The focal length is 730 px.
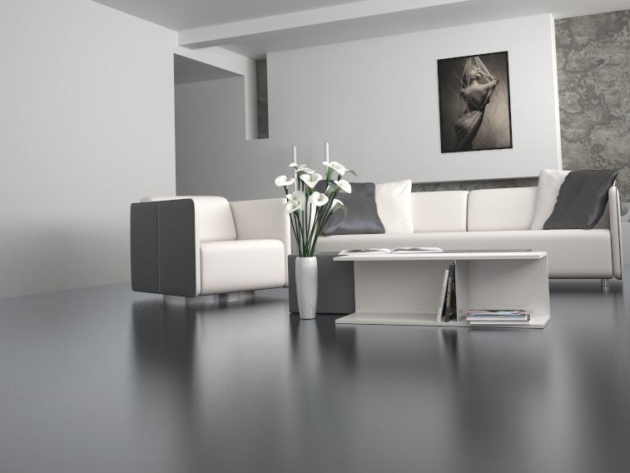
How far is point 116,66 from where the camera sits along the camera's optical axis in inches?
261

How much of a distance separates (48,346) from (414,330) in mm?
1566

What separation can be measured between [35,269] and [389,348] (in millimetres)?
3869

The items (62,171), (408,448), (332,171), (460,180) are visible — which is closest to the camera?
(408,448)

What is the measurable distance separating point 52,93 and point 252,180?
122 inches

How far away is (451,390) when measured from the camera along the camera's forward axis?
2.12 meters

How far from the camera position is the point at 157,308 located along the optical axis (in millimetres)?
4487

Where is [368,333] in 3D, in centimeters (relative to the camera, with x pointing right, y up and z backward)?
(23, -42, -323)

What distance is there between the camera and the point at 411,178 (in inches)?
308

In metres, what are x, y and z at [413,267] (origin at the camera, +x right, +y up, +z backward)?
(0.49, -0.15, -3.71)

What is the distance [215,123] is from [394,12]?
3.16 meters

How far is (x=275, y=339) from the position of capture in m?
3.16

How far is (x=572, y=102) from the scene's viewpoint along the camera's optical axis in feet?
24.1

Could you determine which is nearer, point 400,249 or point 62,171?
point 400,249

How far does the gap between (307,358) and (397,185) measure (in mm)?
3475

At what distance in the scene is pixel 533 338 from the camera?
295 centimetres

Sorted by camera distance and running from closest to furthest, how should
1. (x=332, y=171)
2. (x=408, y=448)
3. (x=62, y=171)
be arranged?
(x=408, y=448)
(x=332, y=171)
(x=62, y=171)

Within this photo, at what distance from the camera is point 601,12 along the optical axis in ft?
23.5

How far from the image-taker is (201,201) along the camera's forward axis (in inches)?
209

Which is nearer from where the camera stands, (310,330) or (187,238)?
(310,330)

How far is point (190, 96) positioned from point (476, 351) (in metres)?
7.00

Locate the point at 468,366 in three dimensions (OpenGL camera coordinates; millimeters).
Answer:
(504, -425, -2448)

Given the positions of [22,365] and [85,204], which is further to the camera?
[85,204]
